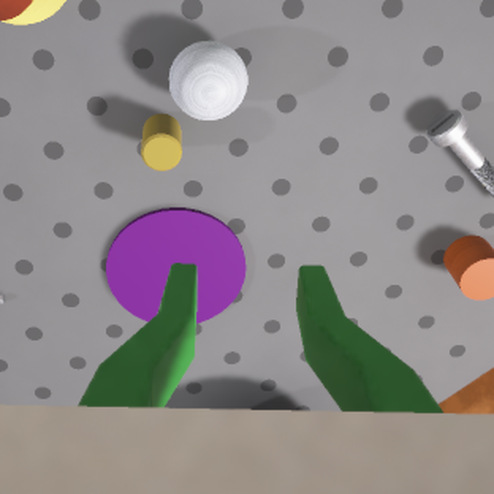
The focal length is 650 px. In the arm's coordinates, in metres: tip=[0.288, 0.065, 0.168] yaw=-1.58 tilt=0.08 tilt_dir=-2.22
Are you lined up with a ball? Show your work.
Ball: pixel (208, 79)
Where the gripper would land: (212, 95)
Error right in the image ≈ -0.003 m
Error up in the image ≈ 0.008 m
Image right, in the arm's axes = (cos(yaw), sin(yaw)) = (cos(-1.58), sin(-1.58)) = (-0.009, -1.000)
Image up, in the arm's axes = (-sin(yaw), cos(yaw)) = (1.000, -0.009)
Move = error right × image right + error up × image up = -0.003 × (-0.009, -1.000) + 0.008 × (1.000, -0.009) = (0.008, 0.003) m
New position = tip + move = (0.288, 0.065) + (0.008, 0.003) = (0.296, 0.068) m
Distance to move = √(0.008² + 0.003²) = 0.009 m
Lined up (within 0.02 m)? 0.009 < 0.02, so yes
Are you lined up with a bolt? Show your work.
Bolt: pixel (471, 155)
Where the gripper would land: (212, 95)
Error right in the image ≈ 0.155 m
Error up in the image ≈ -0.049 m
Image right, in the arm's axes = (cos(yaw), sin(yaw)) = (cos(-1.58), sin(-1.58)) = (-0.009, -1.000)
Image up, in the arm's axes = (-sin(yaw), cos(yaw)) = (1.000, -0.009)
Move = error right × image right + error up × image up = 0.155 × (-0.009, -1.000) + (-0.049) × (1.000, -0.009) = (-0.050, -0.155) m
New position = tip + move = (0.288, 0.065) + (-0.050, -0.155) = (0.238, -0.090) m
Distance to move = √((-0.050)² + (-0.155)²) = 0.163 m
Lined up (within 0.02 m)? 0.163 ≥ 0.02, so no
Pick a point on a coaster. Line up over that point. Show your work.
Coaster: pixel (167, 244)
Where the gripper would land: (212, 95)
Error right in the image ≈ -0.027 m
Error up in the image ≈ -0.114 m
Image right, in the arm's axes = (cos(yaw), sin(yaw)) = (cos(-1.58), sin(-1.58)) = (-0.009, -1.000)
Image up, in the arm's axes = (-sin(yaw), cos(yaw)) = (1.000, -0.009)
Move = error right × image right + error up × image up = -0.027 × (-0.009, -1.000) + (-0.114) × (1.000, -0.009) = (-0.114, 0.028) m
New position = tip + move = (0.288, 0.065) + (-0.114, 0.028) = (0.174, 0.093) m
Distance to move = √((-0.114)² + 0.028²) = 0.117 m
Already lined up (within 0.02 m)? 0.117 ≥ 0.02, so no
